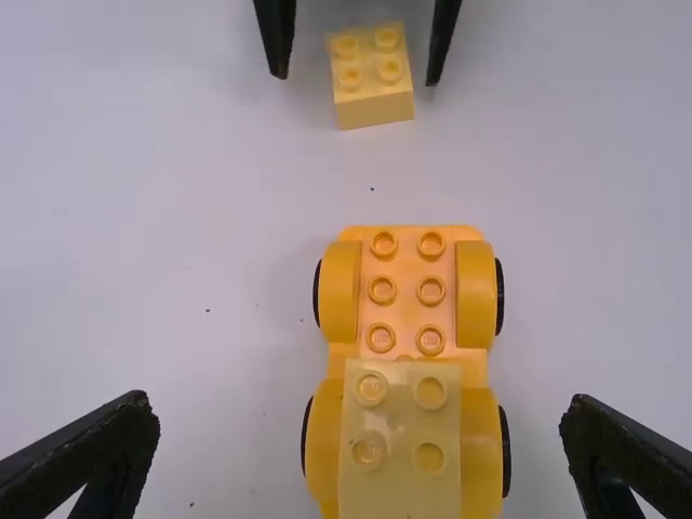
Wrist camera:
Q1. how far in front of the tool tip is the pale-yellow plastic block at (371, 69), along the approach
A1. Roughly 127 mm.

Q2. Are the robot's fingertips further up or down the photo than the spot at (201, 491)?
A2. Up.

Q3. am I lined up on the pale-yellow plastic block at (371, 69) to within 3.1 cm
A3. nope

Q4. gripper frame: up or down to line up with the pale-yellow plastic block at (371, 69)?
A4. Up.

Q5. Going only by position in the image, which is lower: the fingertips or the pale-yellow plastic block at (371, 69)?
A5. The fingertips.

